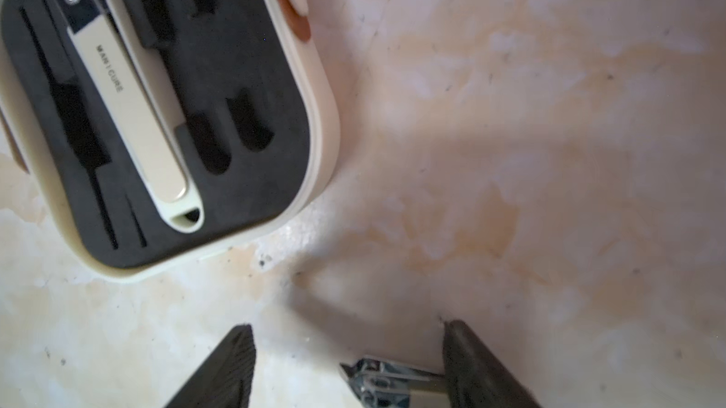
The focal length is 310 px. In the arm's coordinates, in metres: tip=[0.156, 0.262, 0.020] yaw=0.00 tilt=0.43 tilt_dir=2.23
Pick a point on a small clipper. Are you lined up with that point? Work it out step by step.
Small clipper: pixel (393, 390)
Where the gripper would land: (354, 326)
Offset right in the image ~ 0.014 m
Offset up in the image ~ -0.012 m
Image right, in the arm's axes = (cos(yaw), sin(yaw)) = (cos(0.00), sin(0.00)) = (1.000, 0.000)
Image up, in the arm's axes = (-sin(yaw), cos(yaw)) = (0.000, 1.000)
Move = offset right * image right + offset up * image up = 0.014 * (1.000, 0.000) + (-0.012) * (0.000, 1.000) = (0.014, -0.012) m
Target = tip + move = (0.156, 0.262) + (0.014, -0.012) = (0.170, 0.250) m
Length of the move = sqrt(0.014**2 + (-0.012)**2) = 0.018 m
Lined up (within 0.02 m)? 0.018 < 0.02, so yes
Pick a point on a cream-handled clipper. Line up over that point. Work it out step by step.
Cream-handled clipper: pixel (126, 95)
Where the gripper would land: (354, 326)
Offset right in the image ~ -0.070 m
Offset up in the image ~ 0.073 m
Image right, in the arm's axes = (cos(yaw), sin(yaw)) = (cos(0.00), sin(0.00)) = (1.000, 0.000)
Image up, in the arm's axes = (-sin(yaw), cos(yaw)) = (0.000, 1.000)
Move = offset right * image right + offset up * image up = -0.070 * (1.000, 0.000) + 0.073 * (0.000, 1.000) = (-0.070, 0.073) m
Target = tip + move = (0.156, 0.262) + (-0.070, 0.073) = (0.086, 0.335) m
Length of the move = sqrt((-0.070)**2 + 0.073**2) = 0.101 m
Lined up to begin with (within 0.02 m)? 0.101 >= 0.02, so no
